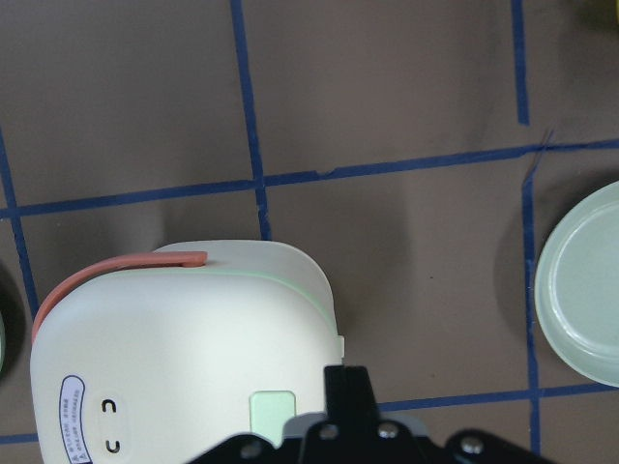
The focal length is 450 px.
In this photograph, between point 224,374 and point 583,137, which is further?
point 583,137

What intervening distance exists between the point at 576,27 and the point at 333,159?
0.786 feet

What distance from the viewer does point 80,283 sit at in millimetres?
284

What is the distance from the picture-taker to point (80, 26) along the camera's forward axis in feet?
1.30

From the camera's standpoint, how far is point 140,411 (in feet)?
0.84

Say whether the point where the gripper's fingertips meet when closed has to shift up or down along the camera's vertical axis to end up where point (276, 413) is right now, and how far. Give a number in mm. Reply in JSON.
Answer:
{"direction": "down", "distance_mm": 43}

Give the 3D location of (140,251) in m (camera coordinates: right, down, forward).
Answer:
(-0.169, 0.022, 0.431)

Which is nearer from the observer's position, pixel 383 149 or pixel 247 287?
pixel 247 287

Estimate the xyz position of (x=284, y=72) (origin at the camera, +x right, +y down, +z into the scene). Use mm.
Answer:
(-27, -140, 399)

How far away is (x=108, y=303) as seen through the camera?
254mm

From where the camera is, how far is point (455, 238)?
419 millimetres

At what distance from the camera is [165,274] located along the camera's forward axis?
0.886 feet

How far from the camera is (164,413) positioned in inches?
10.03

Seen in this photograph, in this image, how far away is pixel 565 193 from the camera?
40.9cm

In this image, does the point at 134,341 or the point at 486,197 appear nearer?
the point at 134,341

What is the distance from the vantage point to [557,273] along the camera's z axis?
409 mm

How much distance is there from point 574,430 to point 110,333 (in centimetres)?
44.8

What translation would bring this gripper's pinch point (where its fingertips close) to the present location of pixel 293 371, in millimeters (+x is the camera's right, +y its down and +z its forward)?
(-23, 20, 91)

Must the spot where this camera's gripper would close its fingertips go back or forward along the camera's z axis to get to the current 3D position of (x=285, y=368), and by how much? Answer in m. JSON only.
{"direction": "forward", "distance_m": 0.090}

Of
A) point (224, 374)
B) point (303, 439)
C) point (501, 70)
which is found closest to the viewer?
point (303, 439)

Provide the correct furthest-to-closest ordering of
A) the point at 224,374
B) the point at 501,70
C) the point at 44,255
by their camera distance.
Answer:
1. the point at 44,255
2. the point at 501,70
3. the point at 224,374

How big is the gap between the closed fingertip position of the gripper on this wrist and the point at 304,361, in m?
0.10

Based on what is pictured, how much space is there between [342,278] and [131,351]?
0.22 metres

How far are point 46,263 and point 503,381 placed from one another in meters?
0.46

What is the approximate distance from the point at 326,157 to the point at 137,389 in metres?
0.25

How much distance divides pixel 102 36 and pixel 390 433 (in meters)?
0.42

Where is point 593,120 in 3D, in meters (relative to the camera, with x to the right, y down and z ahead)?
(0.248, -0.097, 0.398)
